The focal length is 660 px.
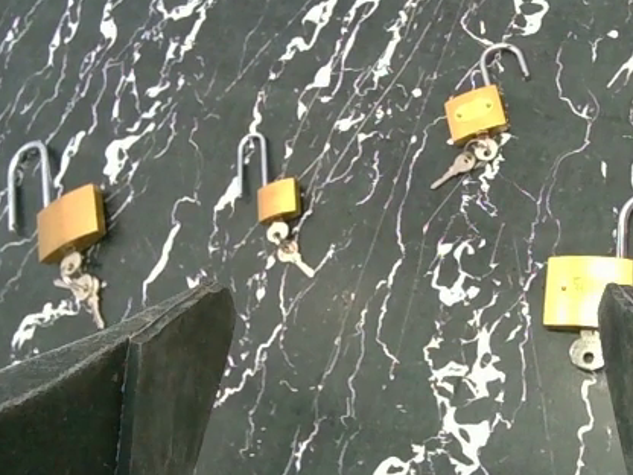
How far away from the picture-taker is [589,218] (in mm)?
365

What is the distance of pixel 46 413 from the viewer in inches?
3.51

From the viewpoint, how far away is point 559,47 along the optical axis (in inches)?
16.12

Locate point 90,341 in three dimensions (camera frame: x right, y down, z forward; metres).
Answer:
(-0.036, 0.017, 0.116)

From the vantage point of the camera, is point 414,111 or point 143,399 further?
point 414,111

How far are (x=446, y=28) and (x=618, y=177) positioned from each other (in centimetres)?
17.1

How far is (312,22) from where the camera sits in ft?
1.71

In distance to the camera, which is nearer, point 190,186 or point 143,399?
point 143,399

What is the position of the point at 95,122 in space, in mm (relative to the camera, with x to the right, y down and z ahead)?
(-183, -98, 600)

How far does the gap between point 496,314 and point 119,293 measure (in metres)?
0.29

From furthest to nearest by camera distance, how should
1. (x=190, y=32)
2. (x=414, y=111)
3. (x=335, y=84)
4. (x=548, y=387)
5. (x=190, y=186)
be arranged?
(x=190, y=32) → (x=190, y=186) → (x=335, y=84) → (x=414, y=111) → (x=548, y=387)

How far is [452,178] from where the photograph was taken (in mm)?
417

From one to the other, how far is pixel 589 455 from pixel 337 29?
1.149 feet

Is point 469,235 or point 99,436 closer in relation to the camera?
point 99,436

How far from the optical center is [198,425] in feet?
0.46

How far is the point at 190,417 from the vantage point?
0.441ft

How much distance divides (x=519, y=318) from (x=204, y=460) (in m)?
0.22

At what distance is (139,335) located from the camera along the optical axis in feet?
0.38

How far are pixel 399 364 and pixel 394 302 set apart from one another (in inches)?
1.52

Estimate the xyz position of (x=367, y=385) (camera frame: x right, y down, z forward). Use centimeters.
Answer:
(3.2, 8.9, 40.1)

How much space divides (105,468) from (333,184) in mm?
366

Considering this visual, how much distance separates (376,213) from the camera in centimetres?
43.6

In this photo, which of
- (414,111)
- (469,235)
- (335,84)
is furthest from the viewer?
(335,84)
